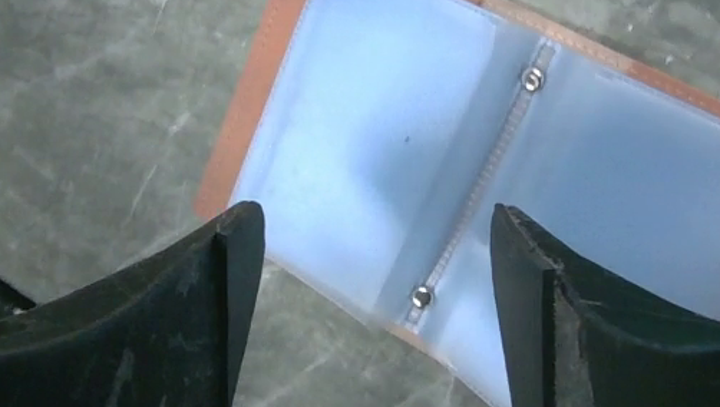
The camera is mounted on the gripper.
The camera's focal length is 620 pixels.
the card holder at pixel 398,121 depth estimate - 0.18 metres
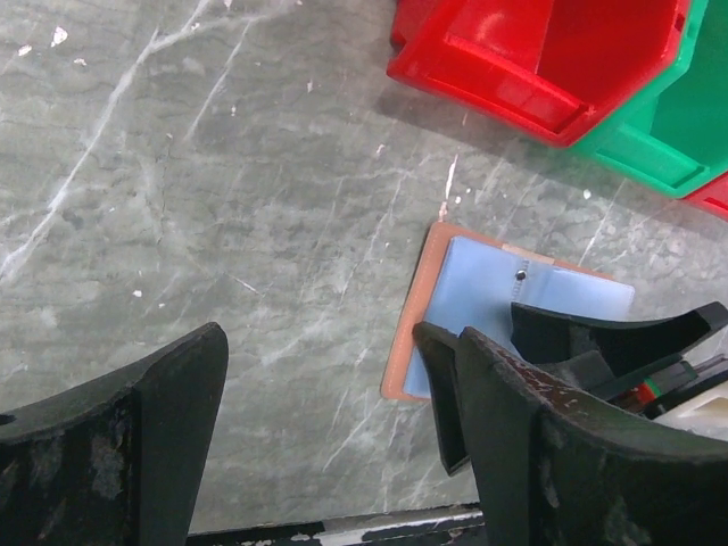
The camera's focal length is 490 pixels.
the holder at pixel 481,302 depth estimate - 0.30 metres
